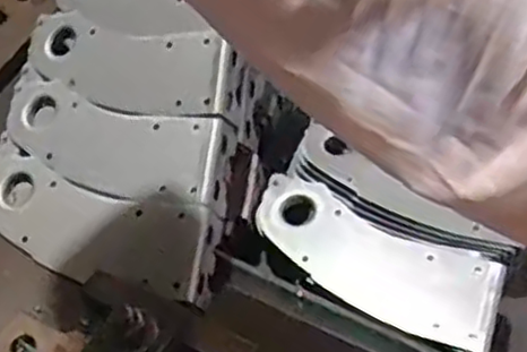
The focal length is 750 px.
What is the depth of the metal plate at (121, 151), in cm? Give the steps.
Endpoints: (7, 119), (228, 173)
True size ≈ 15.9 cm
Apparent size = √((228 − 7)² + (173 − 119)²) = 228 px
Depth = focal length × true size ÷ apparent size = 750 × 15.9 ÷ 228 = 52.3 cm
